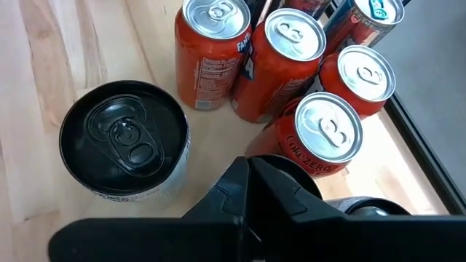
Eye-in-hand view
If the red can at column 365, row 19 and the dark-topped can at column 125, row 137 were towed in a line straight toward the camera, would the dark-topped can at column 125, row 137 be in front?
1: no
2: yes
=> 2
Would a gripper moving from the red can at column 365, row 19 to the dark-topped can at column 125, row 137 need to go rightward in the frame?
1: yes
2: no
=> 2
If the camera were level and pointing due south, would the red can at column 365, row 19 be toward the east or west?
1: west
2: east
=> 1
